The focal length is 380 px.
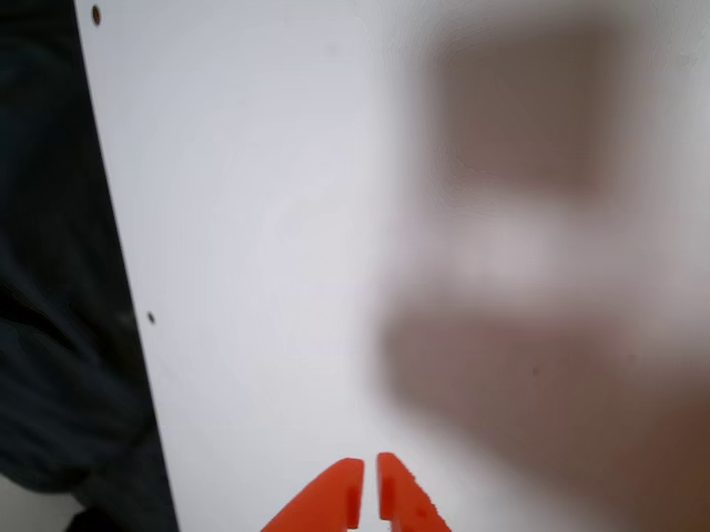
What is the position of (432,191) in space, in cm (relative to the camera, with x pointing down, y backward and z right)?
(-2.6, -12.3, 2.5)

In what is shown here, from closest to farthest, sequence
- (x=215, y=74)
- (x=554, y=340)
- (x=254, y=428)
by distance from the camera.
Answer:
1. (x=554, y=340)
2. (x=215, y=74)
3. (x=254, y=428)

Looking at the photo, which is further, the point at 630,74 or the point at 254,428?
the point at 254,428

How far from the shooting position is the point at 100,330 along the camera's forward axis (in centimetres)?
38.1

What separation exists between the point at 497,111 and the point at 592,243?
0.044 meters

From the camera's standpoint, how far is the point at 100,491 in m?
0.671

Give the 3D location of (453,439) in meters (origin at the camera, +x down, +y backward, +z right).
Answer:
(0.065, -0.150, 0.039)

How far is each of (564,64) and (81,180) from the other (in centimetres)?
36.9

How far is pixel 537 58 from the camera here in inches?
3.83

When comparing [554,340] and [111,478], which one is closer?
[554,340]

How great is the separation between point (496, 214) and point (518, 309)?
31 millimetres

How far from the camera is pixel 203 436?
263 mm

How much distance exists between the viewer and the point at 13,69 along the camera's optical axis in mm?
279

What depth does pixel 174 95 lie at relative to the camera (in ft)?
0.573

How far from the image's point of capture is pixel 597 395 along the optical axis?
0.115 metres

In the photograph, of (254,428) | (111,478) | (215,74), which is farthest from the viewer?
(111,478)

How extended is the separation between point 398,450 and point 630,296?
11.0cm

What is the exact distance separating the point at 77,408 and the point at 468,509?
448mm

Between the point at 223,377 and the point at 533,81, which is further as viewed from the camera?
the point at 223,377

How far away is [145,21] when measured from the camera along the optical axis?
168 millimetres

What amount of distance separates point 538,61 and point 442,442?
134mm

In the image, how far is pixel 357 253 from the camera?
0.146m

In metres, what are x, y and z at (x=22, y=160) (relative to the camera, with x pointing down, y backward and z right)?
(-0.091, -0.310, -0.267)
